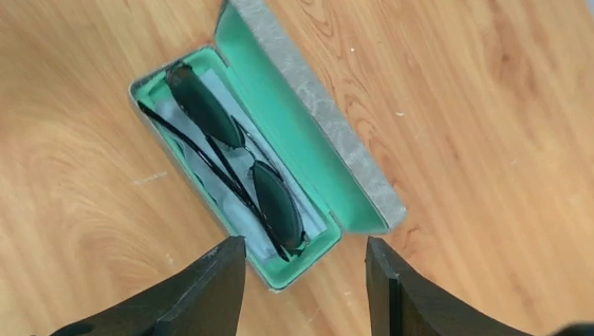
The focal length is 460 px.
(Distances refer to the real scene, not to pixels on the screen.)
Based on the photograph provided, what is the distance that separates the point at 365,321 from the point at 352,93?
0.174 m

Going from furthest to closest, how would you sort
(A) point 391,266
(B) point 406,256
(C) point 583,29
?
(C) point 583,29 > (B) point 406,256 > (A) point 391,266

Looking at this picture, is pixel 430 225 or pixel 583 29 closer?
pixel 430 225

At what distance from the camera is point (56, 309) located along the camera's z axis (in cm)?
26.2

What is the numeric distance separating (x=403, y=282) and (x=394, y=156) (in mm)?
270

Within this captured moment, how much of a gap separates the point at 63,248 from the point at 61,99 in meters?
0.090

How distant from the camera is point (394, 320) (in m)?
0.093

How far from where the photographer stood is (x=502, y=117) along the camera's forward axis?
16.11 inches

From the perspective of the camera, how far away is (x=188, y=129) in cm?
29.5

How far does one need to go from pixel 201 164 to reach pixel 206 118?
0.101 ft

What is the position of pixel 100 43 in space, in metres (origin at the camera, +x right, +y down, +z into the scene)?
(-0.124, -0.079, 0.299)

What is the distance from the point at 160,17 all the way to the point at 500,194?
310mm

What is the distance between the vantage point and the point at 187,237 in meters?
0.295

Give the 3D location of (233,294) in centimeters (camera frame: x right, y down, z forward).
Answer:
(-1.8, 3.7, 13.2)

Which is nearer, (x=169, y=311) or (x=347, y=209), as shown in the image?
(x=169, y=311)

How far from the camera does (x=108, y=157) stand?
0.288m

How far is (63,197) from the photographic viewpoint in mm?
275

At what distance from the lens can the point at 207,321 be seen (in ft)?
0.336

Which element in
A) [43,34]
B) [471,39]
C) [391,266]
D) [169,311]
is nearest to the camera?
[169,311]

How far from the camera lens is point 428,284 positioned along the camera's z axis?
3.92 inches

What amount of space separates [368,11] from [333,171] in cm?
16.5

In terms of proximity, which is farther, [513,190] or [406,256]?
[513,190]

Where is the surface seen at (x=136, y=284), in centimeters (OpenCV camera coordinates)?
(-9.7, 7.2, 27.9)
